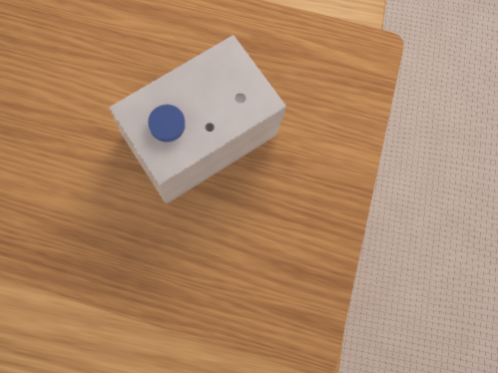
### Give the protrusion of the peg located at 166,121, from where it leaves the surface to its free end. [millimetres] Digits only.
8

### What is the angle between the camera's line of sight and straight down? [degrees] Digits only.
15

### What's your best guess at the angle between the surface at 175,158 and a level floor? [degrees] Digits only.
0

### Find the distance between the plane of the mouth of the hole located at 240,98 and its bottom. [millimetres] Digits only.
4

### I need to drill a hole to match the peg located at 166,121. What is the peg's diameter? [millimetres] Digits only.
30

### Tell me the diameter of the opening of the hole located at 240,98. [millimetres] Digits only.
9

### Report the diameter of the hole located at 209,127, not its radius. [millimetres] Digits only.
8

